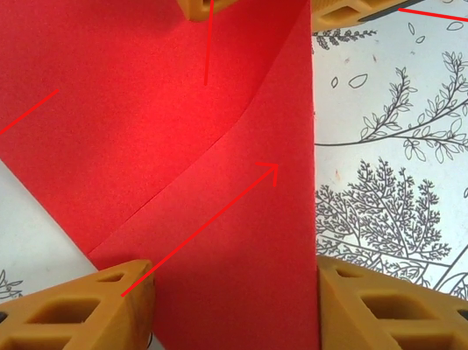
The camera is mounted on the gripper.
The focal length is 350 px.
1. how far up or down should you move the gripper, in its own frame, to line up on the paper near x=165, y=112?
3.6 cm up
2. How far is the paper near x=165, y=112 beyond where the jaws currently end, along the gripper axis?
3.0 cm
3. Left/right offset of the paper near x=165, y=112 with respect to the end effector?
2.0 cm to the left
